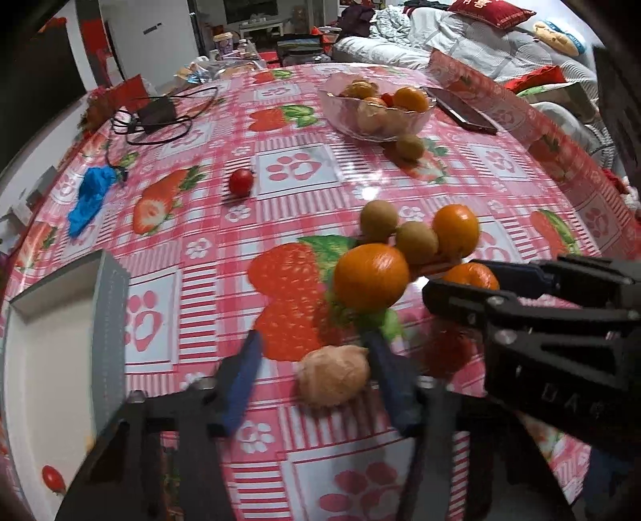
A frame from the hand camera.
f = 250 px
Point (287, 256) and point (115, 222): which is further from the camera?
point (115, 222)

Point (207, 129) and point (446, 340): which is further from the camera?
point (207, 129)

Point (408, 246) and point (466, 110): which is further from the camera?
point (466, 110)

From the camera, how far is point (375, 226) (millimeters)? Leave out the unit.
141

